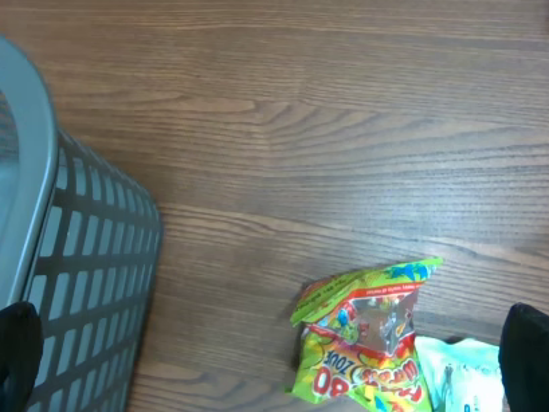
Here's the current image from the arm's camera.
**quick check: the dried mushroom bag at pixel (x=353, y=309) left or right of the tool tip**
Right

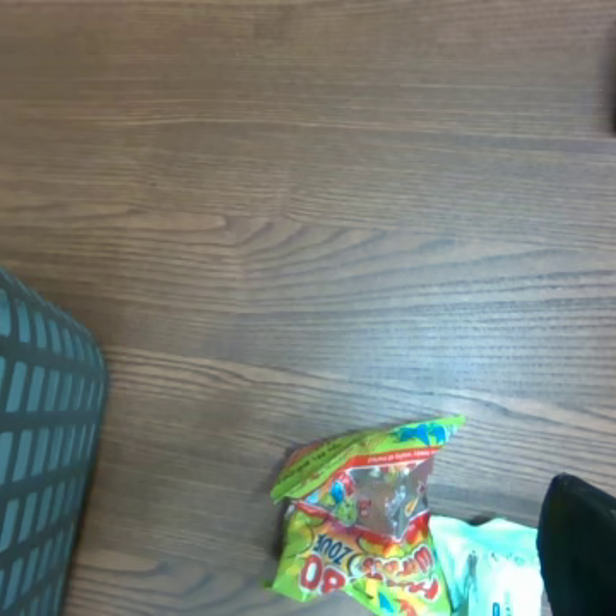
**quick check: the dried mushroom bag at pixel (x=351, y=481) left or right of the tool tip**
Right

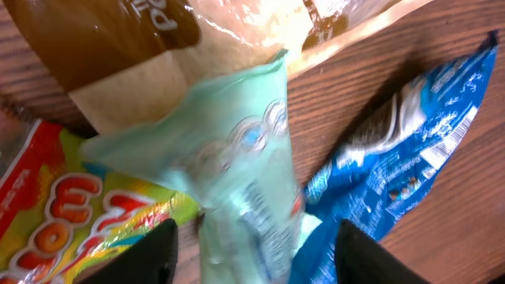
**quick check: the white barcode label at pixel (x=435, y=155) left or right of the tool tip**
Right

